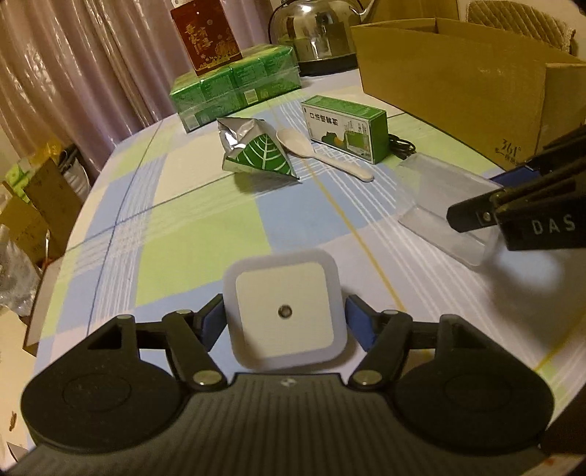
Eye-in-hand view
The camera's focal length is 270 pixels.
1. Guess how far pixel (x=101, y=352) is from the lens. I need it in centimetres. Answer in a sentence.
From the viewpoint of this photo, pixel (x=101, y=352) is 6.0 centimetres away.
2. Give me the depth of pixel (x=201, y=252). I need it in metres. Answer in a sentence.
Along the camera's viewing axis, pixel (x=201, y=252) is 0.261 metres out.
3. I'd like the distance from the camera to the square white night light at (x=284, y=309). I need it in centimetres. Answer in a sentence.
The square white night light at (x=284, y=309) lies at roughly 13.7 centimetres from the camera.
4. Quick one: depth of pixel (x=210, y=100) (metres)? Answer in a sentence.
Pixel (x=210, y=100) lies at roughly 0.486 metres from the camera.
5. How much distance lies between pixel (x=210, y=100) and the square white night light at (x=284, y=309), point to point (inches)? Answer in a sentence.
The square white night light at (x=284, y=309) lies at a distance from pixel (x=210, y=100) of about 19.2 inches.
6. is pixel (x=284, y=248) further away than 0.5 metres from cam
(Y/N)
N
